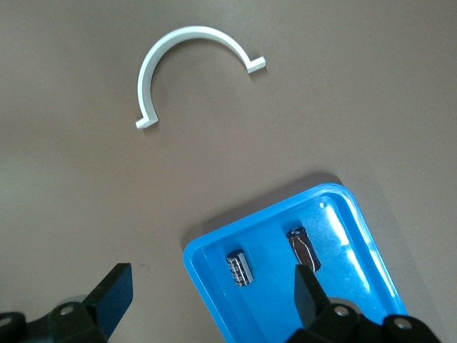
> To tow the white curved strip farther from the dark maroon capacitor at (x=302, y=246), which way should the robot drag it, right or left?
left
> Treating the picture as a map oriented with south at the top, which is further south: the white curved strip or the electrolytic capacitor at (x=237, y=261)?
the white curved strip
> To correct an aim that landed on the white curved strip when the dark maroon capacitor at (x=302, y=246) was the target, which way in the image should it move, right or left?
right
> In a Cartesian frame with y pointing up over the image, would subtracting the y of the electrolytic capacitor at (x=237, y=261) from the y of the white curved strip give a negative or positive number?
positive
